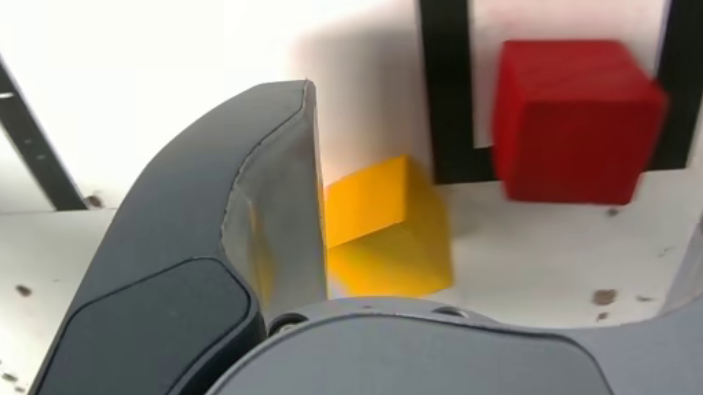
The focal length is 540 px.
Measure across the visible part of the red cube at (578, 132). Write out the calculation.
True span ≈ 5.4 cm
Opposite edges: (576, 203), (582, 42)
Span in pixels = sqrt((582 - 576)^2 + (203 - 42)^2) = 161 px
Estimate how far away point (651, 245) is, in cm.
23.4
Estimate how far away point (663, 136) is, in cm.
20.2
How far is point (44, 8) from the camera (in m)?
0.21
